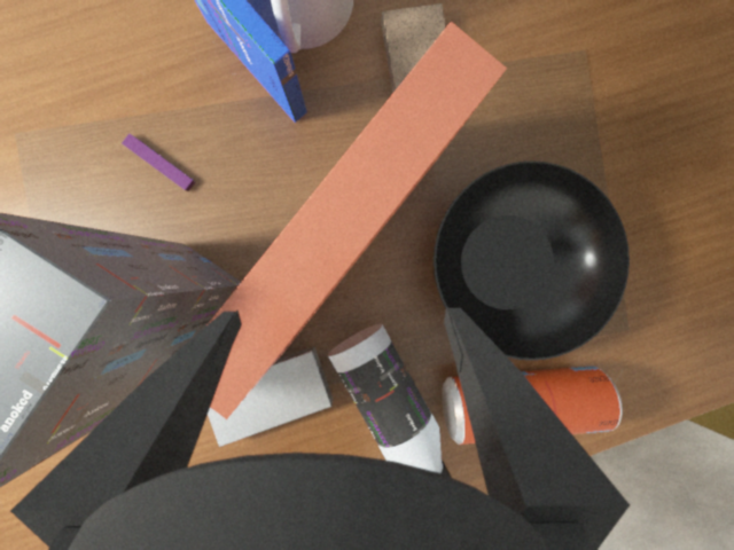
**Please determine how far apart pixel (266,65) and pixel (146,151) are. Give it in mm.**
139 millimetres.

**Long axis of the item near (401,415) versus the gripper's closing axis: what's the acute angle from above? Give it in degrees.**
62 deg.

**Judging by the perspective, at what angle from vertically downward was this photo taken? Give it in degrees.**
3 deg.

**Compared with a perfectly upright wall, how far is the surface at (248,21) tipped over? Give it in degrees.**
89 deg.

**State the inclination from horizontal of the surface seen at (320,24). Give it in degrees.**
89 deg.

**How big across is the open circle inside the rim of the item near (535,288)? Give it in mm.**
154 millimetres.

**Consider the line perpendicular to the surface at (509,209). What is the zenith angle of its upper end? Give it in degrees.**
31 deg.

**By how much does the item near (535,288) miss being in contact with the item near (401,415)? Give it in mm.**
51 millimetres.

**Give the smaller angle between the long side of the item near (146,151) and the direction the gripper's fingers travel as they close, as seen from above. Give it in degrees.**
37 deg.

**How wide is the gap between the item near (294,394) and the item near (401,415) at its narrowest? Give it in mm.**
13 millimetres.

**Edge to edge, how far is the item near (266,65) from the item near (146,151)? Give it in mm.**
101 millimetres.

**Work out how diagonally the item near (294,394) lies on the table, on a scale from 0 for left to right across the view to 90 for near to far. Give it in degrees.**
19 deg.

